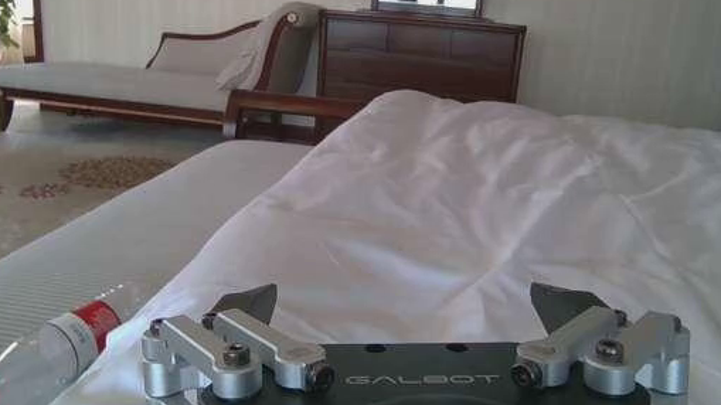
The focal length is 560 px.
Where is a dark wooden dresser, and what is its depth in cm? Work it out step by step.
Location: (374, 53)
Edges: (320, 56), (521, 56)
Size in pixels = 521 - 320 = 201 px
Real size ~ 113.3 cm
Depth = focal length * real size / size in pixels = 560 * 113.3 / 201 = 315.7 cm
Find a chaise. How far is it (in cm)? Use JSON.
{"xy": [184, 85], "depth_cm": 320.7}
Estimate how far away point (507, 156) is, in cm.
100.7
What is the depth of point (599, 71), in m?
3.505
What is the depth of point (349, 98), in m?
3.259
